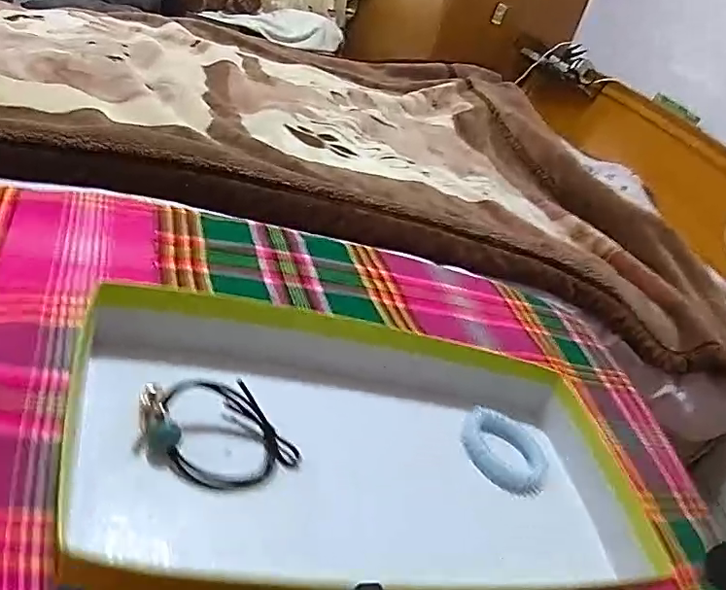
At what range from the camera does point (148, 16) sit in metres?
1.585

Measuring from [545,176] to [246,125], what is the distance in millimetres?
782

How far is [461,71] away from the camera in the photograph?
1.942 m

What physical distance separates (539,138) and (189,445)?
1.478m

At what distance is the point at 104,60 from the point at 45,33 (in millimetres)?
343

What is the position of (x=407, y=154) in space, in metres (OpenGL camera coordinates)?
(0.096, 0.280, -1.166)

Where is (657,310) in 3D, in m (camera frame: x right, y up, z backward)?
(0.455, 0.003, -0.845)

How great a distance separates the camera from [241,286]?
0.356 metres

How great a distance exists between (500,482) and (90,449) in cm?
20.1

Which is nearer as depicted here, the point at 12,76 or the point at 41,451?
the point at 41,451

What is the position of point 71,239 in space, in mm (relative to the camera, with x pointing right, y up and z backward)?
(-171, 40, -330)

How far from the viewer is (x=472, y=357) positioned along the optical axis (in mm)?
339

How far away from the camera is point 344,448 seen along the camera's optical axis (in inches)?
10.54

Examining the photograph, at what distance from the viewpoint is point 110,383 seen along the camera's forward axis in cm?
24.3

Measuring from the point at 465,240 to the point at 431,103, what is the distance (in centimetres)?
118.9

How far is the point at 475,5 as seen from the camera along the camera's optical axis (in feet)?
6.387

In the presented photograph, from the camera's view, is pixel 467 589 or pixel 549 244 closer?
pixel 467 589

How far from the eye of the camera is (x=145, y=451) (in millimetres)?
218

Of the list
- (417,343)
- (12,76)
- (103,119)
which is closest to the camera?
(417,343)

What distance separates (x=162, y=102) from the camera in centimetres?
87.0

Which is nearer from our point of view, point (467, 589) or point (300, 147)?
point (467, 589)

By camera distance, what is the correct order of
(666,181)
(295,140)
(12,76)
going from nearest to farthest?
1. (12,76)
2. (295,140)
3. (666,181)

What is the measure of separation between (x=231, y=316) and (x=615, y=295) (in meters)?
0.618
